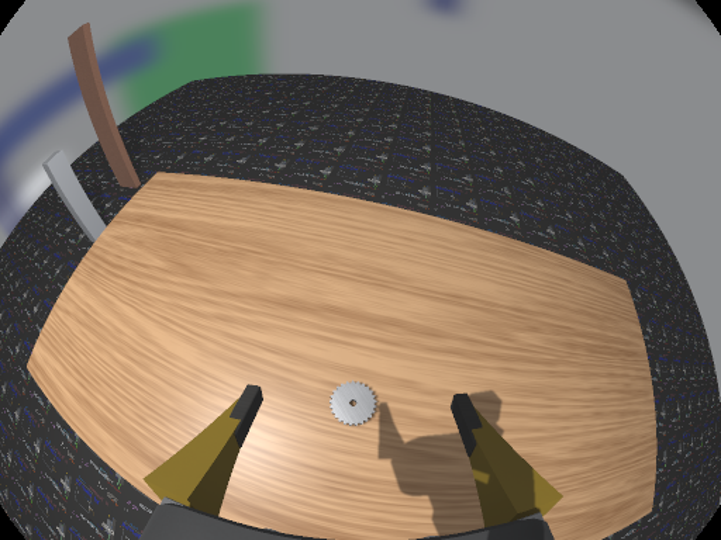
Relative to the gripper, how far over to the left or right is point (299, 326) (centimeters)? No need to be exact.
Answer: Left: 9cm.
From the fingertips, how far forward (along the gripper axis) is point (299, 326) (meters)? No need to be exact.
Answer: 0.23m.
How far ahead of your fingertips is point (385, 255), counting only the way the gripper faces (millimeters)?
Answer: 343mm.
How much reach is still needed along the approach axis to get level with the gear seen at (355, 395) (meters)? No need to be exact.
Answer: 0.16m.
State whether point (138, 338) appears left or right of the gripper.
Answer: Left.
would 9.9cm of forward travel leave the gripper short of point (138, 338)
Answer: Yes.
